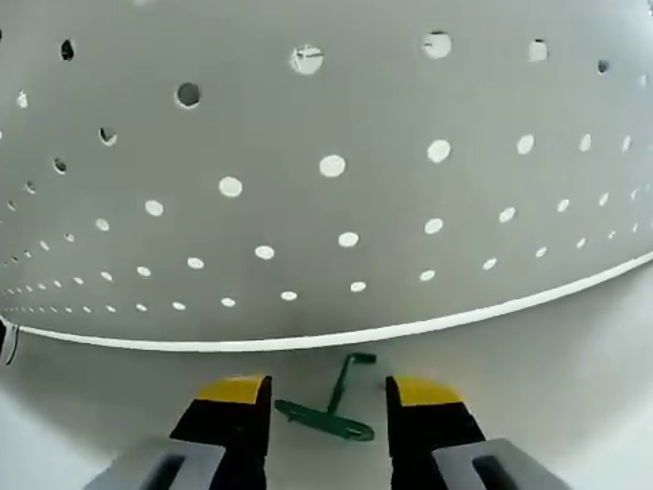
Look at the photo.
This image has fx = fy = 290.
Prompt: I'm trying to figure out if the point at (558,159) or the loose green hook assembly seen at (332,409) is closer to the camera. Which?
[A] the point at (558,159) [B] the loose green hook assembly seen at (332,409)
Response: [A] the point at (558,159)

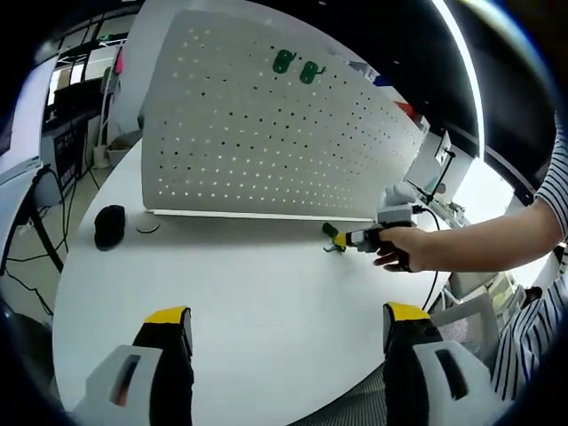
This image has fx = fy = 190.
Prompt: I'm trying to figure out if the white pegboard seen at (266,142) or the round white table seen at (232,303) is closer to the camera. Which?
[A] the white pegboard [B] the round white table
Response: [B] the round white table

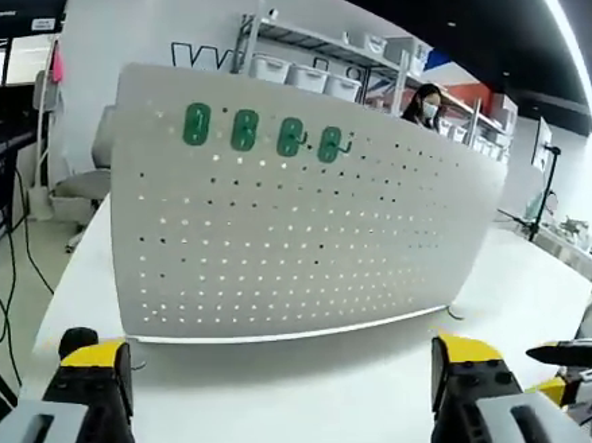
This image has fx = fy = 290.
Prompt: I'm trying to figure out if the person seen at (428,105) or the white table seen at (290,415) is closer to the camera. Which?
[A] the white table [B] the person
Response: [A] the white table

